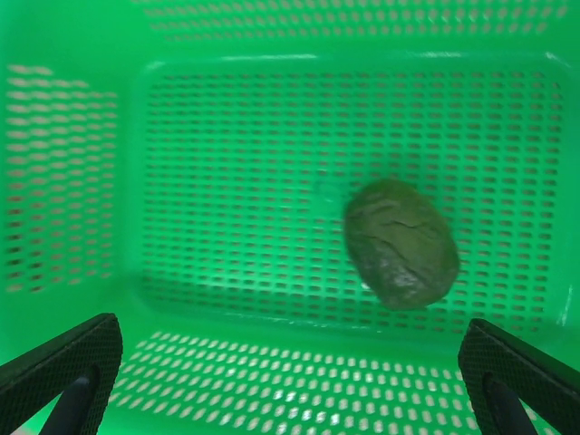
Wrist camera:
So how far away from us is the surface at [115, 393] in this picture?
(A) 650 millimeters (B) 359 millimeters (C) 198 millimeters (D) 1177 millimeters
C
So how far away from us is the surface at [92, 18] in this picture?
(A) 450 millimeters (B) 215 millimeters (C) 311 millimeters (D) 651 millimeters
B
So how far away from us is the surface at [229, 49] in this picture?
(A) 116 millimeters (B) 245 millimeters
B
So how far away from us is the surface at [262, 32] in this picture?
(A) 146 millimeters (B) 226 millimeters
B
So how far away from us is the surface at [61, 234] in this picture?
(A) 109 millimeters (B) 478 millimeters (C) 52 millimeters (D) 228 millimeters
D
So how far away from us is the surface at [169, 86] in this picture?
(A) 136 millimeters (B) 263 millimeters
B
